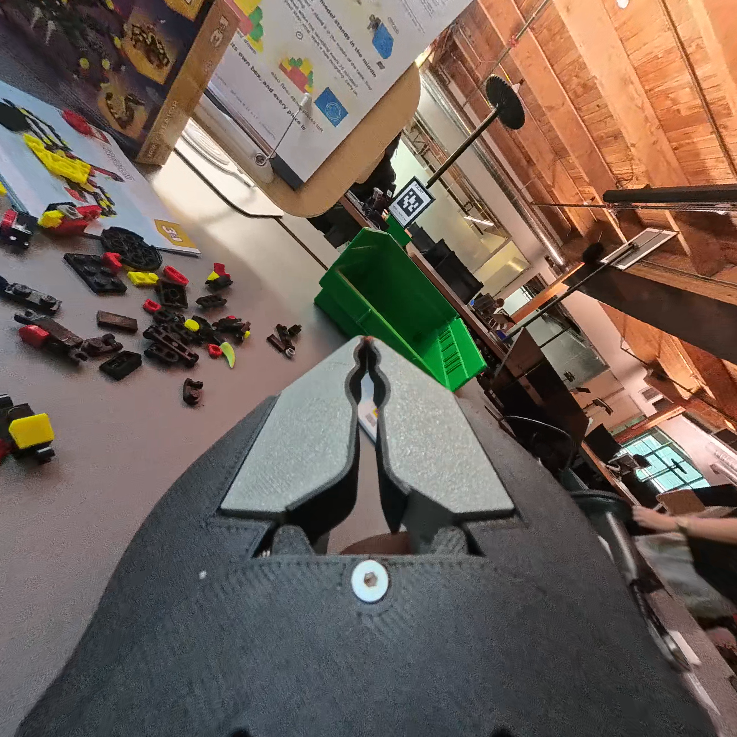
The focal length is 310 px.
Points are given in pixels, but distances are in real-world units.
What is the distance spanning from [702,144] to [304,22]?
16.096 feet

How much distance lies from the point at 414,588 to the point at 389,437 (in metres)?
0.037

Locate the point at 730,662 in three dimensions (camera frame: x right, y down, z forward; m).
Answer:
(4.584, 3.719, 3.914)

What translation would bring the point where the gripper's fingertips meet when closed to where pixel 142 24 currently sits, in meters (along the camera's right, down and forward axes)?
(-0.163, -0.236, 0.072)

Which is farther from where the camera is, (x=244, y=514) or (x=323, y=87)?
(x=323, y=87)

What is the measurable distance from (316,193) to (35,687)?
0.390 metres

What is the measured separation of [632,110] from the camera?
3354mm

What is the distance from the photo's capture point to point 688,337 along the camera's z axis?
12.577 feet

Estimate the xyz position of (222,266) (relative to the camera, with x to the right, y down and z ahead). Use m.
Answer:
(-0.122, -0.085, 0.258)

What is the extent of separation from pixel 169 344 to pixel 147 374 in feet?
0.068

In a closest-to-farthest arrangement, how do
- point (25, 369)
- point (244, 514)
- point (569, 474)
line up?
point (244, 514), point (25, 369), point (569, 474)

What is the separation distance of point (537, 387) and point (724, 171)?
4.555 metres

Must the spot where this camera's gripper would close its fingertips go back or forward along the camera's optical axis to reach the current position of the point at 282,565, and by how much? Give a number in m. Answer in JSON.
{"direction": "back", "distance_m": 0.101}

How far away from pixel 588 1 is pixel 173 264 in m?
4.972

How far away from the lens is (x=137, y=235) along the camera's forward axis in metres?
0.202

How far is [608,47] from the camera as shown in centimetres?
312.9

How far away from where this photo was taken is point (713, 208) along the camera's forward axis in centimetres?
292.3

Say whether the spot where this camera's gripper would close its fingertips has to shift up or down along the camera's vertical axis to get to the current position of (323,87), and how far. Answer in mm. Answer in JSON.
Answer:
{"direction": "up", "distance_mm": 289}

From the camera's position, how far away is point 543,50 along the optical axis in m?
3.961

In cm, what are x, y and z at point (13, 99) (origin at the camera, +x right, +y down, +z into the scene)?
(-22.9, -17.4, 19.9)

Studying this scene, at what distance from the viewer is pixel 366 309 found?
35.0 cm

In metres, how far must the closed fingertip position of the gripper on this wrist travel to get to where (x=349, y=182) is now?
0.292

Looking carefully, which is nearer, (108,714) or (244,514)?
(108,714)

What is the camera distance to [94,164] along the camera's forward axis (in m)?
0.223

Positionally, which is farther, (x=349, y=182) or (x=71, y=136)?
(x=349, y=182)

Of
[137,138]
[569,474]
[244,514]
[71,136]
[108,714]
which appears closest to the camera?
[108,714]

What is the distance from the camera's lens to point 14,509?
0.094m
